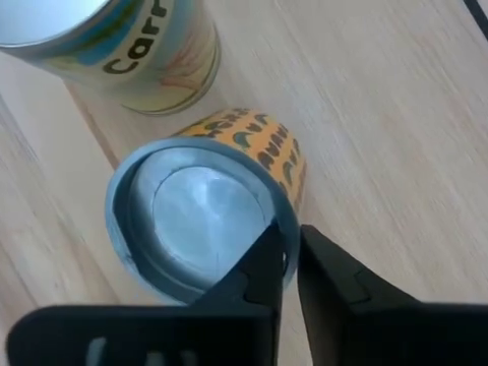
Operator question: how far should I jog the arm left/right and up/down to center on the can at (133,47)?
4.8 centimetres to the left and 6.1 centimetres up, then it's aligned.
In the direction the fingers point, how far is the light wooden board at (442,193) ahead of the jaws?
Something like 5.6 centimetres.
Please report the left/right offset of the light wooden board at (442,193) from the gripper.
8.3 centimetres to the right to line up with the light wooden board at (442,193).
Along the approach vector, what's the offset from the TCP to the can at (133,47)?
1.3 centimetres forward.
